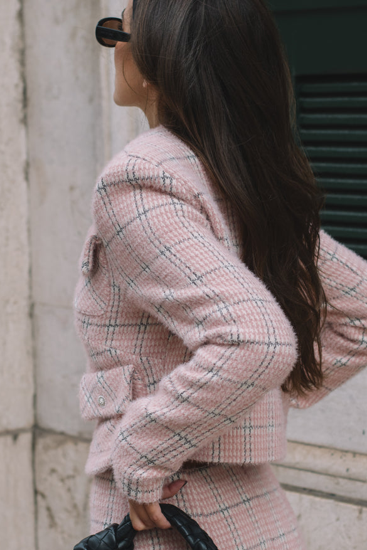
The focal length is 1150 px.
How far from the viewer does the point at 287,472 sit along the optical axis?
3.03 meters

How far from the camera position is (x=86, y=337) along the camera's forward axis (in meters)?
1.92

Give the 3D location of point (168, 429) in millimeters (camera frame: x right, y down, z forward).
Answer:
(-23, 232, 1717)

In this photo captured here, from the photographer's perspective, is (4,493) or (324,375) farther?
(4,493)

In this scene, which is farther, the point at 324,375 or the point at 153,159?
the point at 324,375

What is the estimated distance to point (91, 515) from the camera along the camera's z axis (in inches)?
76.2

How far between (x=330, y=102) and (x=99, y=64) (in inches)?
30.6

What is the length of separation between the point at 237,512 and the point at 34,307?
183cm

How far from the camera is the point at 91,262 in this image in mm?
1901

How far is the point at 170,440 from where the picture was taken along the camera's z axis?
1.73m

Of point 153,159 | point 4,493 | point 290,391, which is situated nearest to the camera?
point 153,159

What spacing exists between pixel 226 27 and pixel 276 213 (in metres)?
0.31

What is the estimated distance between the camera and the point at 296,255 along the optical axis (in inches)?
77.1

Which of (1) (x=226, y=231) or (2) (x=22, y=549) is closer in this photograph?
(1) (x=226, y=231)

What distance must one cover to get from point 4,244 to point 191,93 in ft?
5.97

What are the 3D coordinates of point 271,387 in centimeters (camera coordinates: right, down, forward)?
(13, 17, 171)

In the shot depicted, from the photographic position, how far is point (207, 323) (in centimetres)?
167

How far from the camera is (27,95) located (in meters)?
3.57

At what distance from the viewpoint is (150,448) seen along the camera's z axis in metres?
1.74

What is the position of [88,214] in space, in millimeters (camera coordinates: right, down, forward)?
(-286, -182, 3457)

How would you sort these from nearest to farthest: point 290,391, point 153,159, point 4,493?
point 153,159 < point 290,391 < point 4,493

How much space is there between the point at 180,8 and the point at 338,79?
1.18 meters

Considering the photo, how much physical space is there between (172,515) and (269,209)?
1.72 ft
